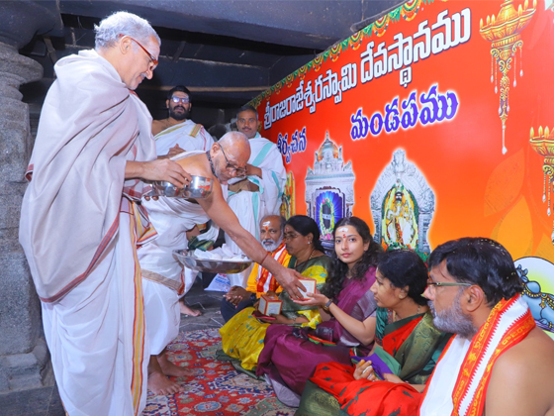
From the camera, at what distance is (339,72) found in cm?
393

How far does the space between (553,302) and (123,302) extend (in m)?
1.95

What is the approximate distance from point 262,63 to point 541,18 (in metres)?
4.95

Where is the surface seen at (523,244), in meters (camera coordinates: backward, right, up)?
(-2.13, 1.22, -0.18)

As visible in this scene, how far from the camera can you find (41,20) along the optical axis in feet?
11.8

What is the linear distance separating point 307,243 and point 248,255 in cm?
113

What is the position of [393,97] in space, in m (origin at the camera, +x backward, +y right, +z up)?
(-3.15, 0.84, 0.79)

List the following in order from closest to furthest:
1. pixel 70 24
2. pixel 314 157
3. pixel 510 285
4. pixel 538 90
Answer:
pixel 510 285
pixel 538 90
pixel 314 157
pixel 70 24

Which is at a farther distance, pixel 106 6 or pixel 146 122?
pixel 106 6

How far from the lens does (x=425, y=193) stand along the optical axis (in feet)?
9.20

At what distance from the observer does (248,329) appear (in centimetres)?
372

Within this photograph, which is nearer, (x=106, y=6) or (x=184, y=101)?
(x=106, y=6)

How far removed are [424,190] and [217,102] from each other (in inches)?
221

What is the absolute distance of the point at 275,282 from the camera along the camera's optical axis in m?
3.95

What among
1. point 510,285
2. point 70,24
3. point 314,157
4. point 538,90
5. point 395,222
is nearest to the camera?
point 510,285

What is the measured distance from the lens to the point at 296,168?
5.05 metres

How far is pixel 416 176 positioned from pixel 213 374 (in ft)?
7.24

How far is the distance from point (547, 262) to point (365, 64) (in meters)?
2.12

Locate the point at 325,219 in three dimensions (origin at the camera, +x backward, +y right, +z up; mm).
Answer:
(-4300, 479, -110)

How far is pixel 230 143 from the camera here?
103 inches

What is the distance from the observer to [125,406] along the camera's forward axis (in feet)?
6.39

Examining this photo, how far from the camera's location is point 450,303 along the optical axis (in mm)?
1594

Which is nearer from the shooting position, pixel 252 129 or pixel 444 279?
pixel 444 279
